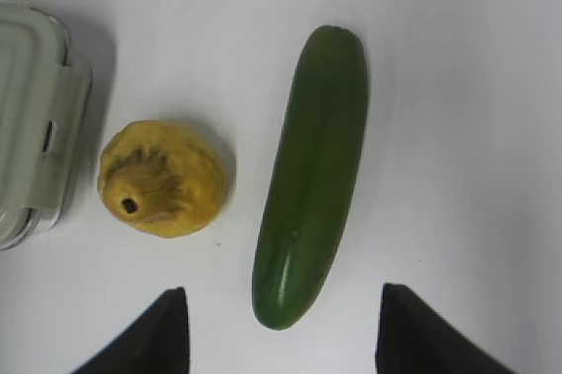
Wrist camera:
How long would a straight line from the pear at (163,177) to the white worktop at (491,148) be?
1: 18.6 centimetres 2: 33.9 centimetres

1

Let me know the depth of the pear at (163,177).
1: 25.1 centimetres 2: 6.5 centimetres 3: 16.0 centimetres 4: 10.2 centimetres

1

Let's figure out how wide the cucumber at (310,175) is.
1: 4.7 centimetres 2: 1.6 centimetres 3: 2.8 centimetres 4: 7.9 centimetres

1

Before I go further, how long is the cucumber at (310,175)?
1: 17.3 centimetres 2: 24.8 centimetres

1

I'd like to know the width of the pear at (163,177).
1: 14.1 centimetres 2: 7.2 centimetres 3: 3.7 centimetres

2

